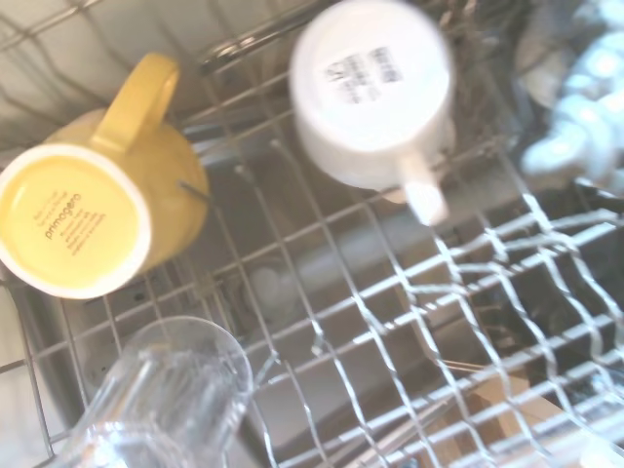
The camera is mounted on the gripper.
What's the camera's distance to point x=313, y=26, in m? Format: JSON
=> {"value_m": 0.320}
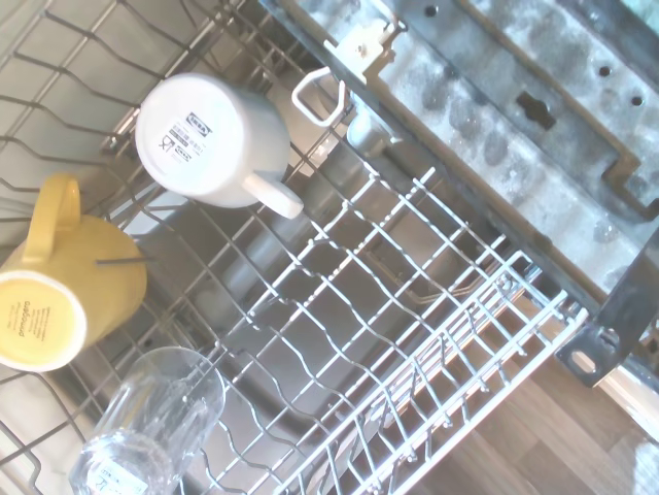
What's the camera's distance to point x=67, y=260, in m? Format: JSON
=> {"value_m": 0.465}
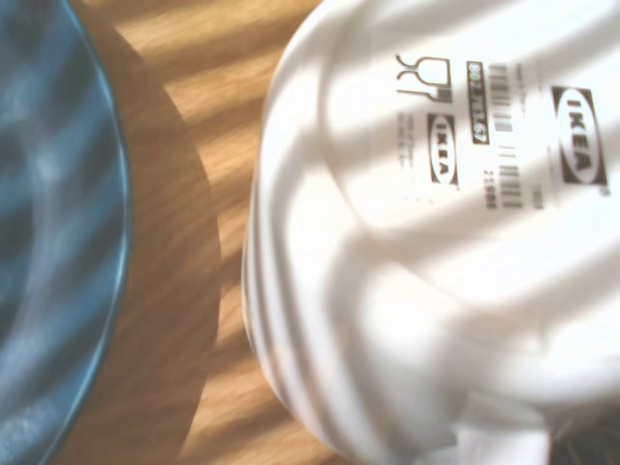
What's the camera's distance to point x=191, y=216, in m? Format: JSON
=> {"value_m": 0.181}
